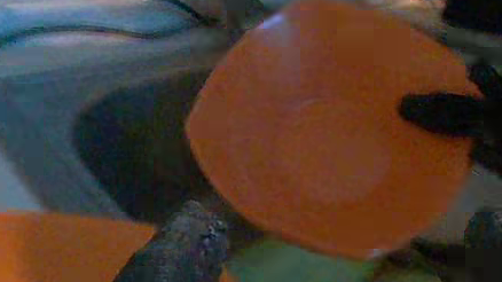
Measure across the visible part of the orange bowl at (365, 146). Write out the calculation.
True size ≈ 17.5 cm
Edges: (227, 55), (451, 202)
Size in the image = √((451 - 227)² + (202 - 55)²) = 268 px
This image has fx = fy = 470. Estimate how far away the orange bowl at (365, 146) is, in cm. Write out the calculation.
Depth = focal length · true size / size in the image = 470 · 17.5 / 268 = 30.7 cm
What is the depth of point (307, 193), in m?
0.298
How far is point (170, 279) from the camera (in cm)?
7.1
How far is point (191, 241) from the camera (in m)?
0.084
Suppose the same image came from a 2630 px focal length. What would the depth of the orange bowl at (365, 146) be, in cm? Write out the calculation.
Depth = focal length · true size / size in the image = 2630 · 17.5 / 268 = 171.7 cm
